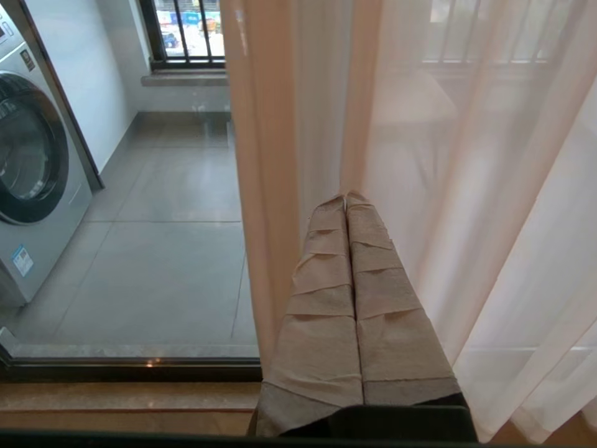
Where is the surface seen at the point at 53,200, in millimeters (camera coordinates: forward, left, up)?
(1477, 886, 84)

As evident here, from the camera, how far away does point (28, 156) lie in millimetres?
1336

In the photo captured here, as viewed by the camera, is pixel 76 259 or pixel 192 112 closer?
pixel 76 259

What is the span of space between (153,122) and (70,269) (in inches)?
37.44

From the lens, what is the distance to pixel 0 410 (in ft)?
3.797

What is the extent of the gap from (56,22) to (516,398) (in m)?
1.859

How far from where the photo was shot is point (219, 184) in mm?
1836

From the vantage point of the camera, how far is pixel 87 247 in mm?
1613

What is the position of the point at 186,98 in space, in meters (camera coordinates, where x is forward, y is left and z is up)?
(2.126, 0.583, 0.657)

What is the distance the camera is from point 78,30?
163.3cm

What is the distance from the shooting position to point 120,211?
1.744 metres

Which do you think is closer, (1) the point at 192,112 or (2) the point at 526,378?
(2) the point at 526,378

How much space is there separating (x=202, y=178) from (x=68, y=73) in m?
0.657

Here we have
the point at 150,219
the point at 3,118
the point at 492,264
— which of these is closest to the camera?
the point at 492,264

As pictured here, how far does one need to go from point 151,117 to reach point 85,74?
1.651 feet

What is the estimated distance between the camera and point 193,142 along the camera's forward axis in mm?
2048

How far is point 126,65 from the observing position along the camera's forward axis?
6.508 ft
